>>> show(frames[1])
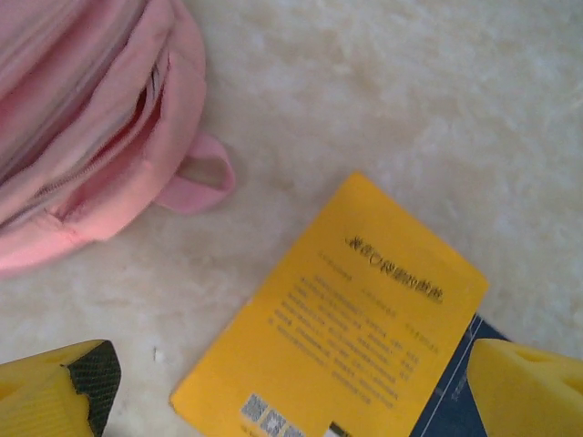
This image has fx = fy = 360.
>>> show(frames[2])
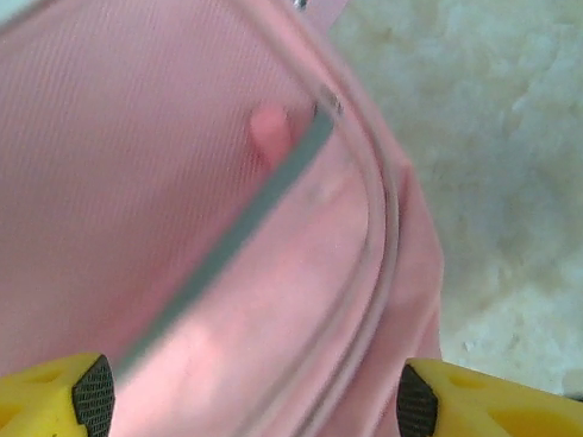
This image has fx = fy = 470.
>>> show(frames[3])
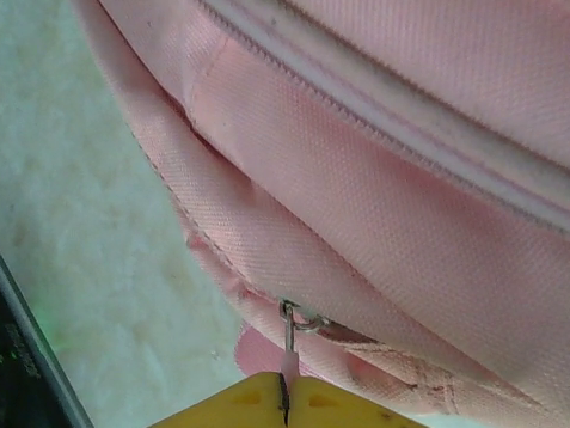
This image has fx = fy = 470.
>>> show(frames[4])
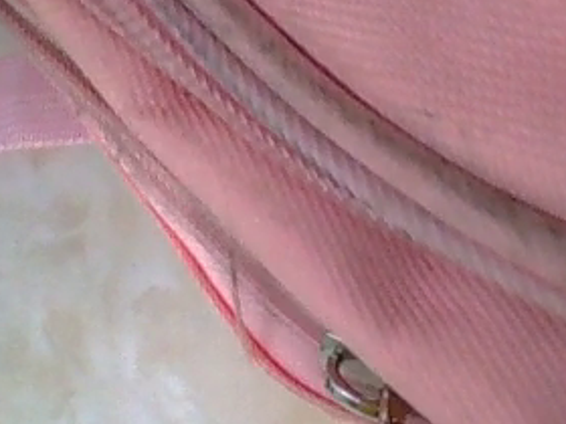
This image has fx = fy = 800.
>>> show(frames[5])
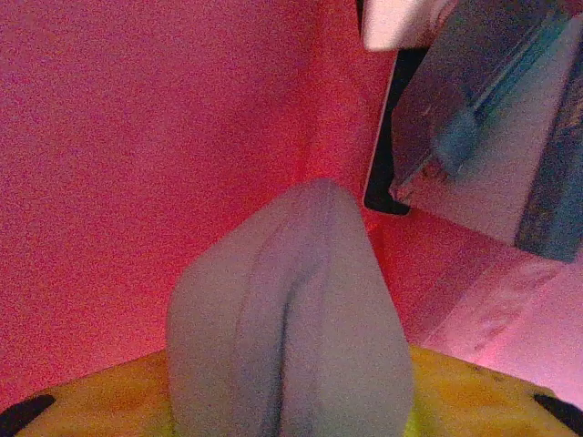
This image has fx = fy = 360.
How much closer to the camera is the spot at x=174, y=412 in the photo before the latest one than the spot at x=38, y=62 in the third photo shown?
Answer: 171 millimeters
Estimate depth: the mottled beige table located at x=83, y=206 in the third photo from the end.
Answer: 276 millimeters
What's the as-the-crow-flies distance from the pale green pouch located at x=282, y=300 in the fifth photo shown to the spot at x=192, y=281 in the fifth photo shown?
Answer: 18 millimeters
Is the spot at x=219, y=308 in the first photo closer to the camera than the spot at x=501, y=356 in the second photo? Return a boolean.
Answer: True
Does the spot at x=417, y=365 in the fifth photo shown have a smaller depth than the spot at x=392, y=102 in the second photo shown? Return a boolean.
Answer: True
